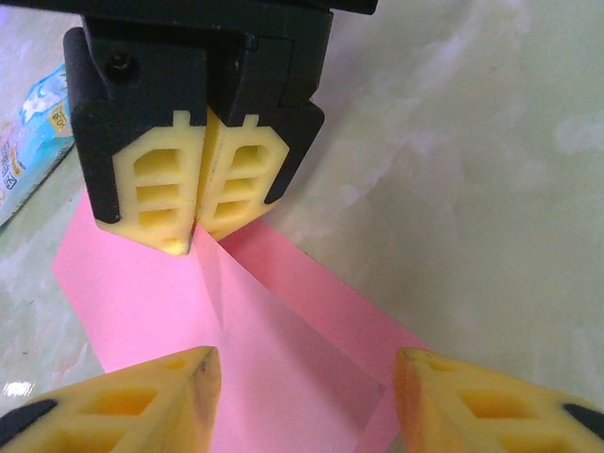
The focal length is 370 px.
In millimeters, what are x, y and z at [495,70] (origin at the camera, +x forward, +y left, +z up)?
(120, -63, 51)

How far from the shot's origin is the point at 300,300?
0.131 meters

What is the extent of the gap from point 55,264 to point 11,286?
53mm

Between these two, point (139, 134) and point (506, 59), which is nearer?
point (139, 134)

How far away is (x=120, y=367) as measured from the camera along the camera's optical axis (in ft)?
0.542

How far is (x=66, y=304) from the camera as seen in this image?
8.04 inches

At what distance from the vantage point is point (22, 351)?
0.213m

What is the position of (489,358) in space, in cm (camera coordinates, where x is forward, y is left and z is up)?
(9.8, -5.0, -3.5)

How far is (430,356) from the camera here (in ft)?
0.274

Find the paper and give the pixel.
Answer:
[142,293]

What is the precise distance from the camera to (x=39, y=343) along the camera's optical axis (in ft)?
0.679

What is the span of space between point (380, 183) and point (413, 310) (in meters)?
0.045

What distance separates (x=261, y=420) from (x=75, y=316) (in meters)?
0.133

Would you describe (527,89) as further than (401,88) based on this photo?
No

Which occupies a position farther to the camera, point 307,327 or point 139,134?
point 307,327

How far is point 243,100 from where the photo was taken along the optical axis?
0.272 ft

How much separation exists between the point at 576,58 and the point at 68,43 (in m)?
0.142

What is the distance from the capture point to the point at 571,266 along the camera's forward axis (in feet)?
0.311
